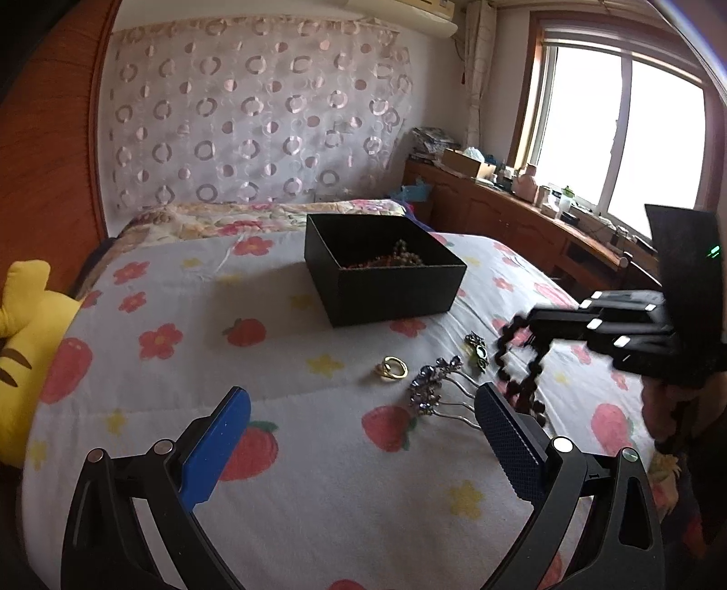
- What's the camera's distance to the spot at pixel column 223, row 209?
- 1150 mm.
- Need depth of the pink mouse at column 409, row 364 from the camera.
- I don't see any pink mouse in this image.
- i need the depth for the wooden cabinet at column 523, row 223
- 1287 mm.
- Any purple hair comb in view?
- Yep.
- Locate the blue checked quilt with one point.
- I don't see any blue checked quilt in this image.
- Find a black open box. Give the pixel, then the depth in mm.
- column 386, row 282, 224 mm
